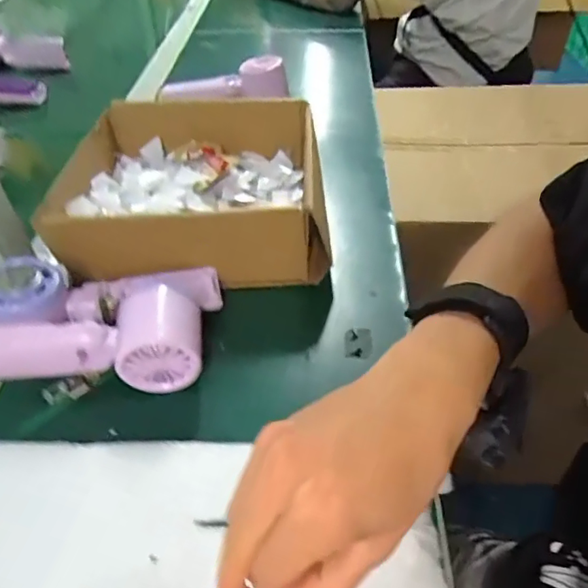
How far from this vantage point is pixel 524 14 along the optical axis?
1354mm

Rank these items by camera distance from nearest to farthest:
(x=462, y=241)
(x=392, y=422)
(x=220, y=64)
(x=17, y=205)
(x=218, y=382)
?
(x=392, y=422) < (x=218, y=382) < (x=462, y=241) < (x=17, y=205) < (x=220, y=64)

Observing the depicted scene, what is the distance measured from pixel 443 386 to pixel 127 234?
0.889 ft

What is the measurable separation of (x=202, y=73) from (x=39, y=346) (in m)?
0.707

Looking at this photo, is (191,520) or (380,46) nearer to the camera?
(191,520)

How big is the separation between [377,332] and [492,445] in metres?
0.147

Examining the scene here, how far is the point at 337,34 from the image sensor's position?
0.918 metres

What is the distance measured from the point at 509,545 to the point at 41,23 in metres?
2.153

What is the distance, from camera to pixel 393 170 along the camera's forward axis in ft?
2.558

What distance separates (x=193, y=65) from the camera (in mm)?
921

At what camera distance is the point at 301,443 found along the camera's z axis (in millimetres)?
202

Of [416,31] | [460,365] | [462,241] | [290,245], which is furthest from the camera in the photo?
[416,31]

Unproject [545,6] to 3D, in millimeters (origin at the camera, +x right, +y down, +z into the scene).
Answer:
(637, -724, 1367)

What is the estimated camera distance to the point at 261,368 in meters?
0.379

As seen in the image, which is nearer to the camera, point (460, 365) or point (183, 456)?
point (460, 365)

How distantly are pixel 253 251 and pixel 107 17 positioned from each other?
1925 mm

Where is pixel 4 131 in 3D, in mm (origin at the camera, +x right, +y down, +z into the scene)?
(-412, -230, 776)

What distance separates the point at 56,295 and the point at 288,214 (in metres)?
0.177

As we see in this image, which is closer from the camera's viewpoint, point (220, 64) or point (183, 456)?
point (183, 456)

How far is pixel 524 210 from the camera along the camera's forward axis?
1.147ft

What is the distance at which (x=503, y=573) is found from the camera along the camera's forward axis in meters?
0.410

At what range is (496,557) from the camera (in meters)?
0.420

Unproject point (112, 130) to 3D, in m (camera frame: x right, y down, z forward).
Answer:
(-0.182, -0.163, 0.545)
